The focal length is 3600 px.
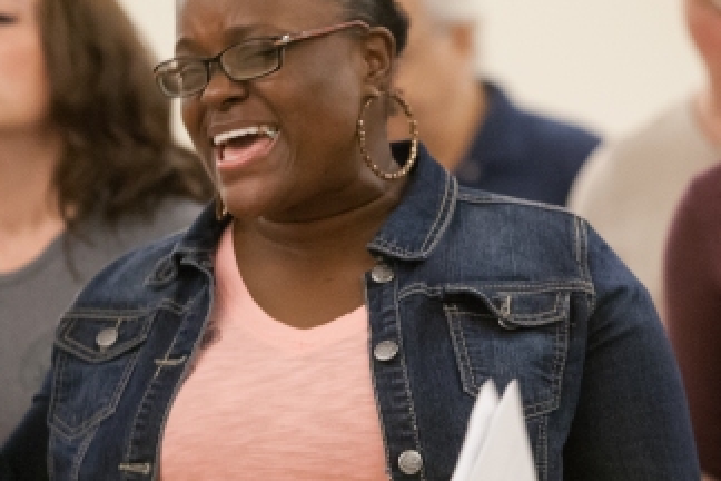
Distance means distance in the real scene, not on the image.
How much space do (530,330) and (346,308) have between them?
200mm

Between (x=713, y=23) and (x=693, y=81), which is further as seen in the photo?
(x=693, y=81)

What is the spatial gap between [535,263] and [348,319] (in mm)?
180

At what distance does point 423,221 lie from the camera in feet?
11.2

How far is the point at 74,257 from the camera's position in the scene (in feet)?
15.8

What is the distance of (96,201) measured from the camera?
4.92 metres

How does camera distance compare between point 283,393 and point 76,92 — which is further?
point 76,92

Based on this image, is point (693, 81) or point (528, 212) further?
point (693, 81)

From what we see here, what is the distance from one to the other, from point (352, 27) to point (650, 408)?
454 mm

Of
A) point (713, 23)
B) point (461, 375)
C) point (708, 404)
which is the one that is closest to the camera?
point (461, 375)

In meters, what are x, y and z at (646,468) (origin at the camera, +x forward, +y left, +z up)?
(3.24, -0.26, -0.20)

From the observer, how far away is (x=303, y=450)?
10.5 feet

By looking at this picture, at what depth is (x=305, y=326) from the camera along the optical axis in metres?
3.37

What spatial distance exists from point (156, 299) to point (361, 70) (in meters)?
0.34

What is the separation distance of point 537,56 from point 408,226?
7.81m

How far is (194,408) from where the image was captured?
334 centimetres

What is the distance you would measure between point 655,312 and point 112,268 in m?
0.66

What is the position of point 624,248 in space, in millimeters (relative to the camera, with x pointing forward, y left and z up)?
(6019, -440, -13)

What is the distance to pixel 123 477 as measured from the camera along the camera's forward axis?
3376 millimetres

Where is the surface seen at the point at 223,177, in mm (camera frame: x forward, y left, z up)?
(3312, 126, 58)

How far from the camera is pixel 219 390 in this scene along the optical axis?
131 inches

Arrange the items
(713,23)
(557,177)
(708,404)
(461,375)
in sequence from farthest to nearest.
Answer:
(557,177) > (713,23) > (708,404) > (461,375)

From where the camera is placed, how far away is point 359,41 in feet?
11.1
